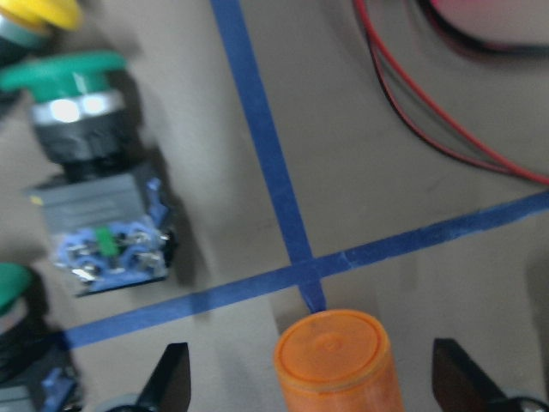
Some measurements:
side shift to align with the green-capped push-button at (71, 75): Left: 3.2 in
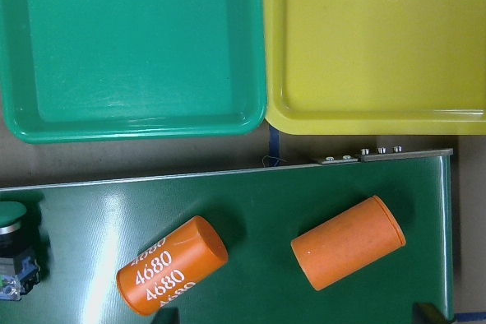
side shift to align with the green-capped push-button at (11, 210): Left: 9.0 in
